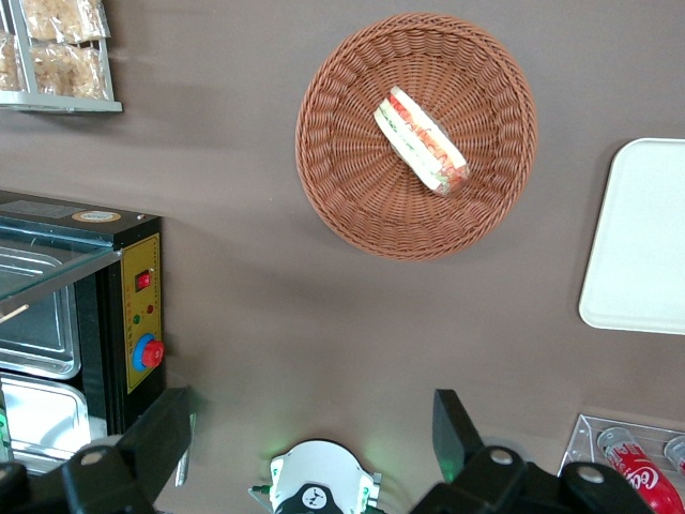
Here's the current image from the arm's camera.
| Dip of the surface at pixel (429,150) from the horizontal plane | 42 degrees |
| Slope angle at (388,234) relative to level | 50 degrees |
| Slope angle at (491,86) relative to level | 61 degrees |
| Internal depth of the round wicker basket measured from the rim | 48 millimetres |
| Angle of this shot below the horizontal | 71 degrees |
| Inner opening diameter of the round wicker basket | 277 millimetres |
